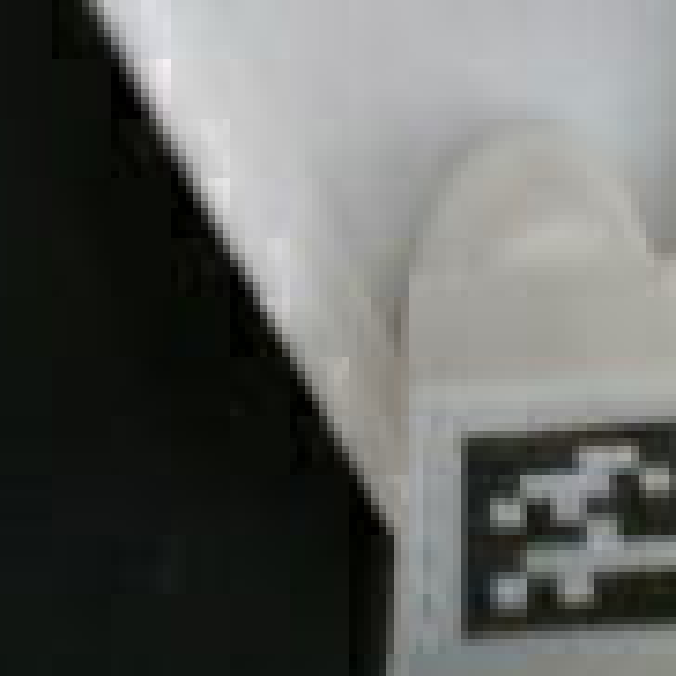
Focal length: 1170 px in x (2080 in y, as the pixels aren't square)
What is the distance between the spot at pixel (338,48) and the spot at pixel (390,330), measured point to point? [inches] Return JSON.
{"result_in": 0.8}
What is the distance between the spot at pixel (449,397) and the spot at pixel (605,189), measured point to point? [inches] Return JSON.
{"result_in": 2.1}
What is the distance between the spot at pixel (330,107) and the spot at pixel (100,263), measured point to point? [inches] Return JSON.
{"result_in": 1.2}
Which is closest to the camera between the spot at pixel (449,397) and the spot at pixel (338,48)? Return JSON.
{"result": "spot at pixel (449,397)"}
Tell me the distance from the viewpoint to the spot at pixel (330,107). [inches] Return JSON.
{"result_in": 5.8}
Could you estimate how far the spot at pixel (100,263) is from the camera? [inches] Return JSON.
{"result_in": 6.0}
